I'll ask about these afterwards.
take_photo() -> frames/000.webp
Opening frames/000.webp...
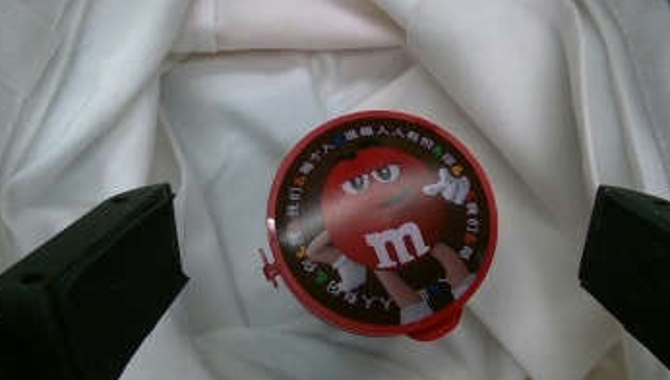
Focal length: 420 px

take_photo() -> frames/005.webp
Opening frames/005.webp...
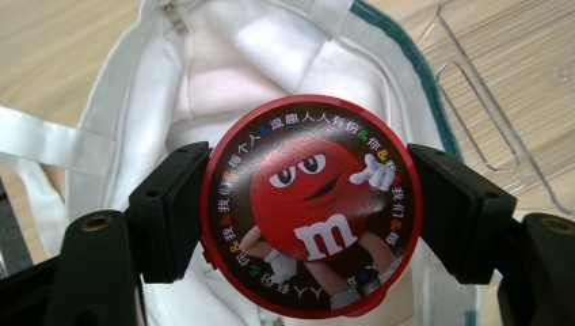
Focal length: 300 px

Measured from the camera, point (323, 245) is 2.8 inches away.
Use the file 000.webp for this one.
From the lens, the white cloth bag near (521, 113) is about 6.7 inches away.
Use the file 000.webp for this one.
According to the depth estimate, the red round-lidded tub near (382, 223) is 4.4 inches from the camera.
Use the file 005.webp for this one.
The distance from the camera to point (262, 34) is 8.8 inches.
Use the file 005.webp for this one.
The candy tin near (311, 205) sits 2.9 inches from the camera.
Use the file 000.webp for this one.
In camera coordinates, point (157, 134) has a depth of 7.8 inches.
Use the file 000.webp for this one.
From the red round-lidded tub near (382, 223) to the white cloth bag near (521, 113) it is 3.7 inches.
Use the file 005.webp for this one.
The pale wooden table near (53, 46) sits 11.2 inches from the camera.
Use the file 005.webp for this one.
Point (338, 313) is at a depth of 2.8 inches.
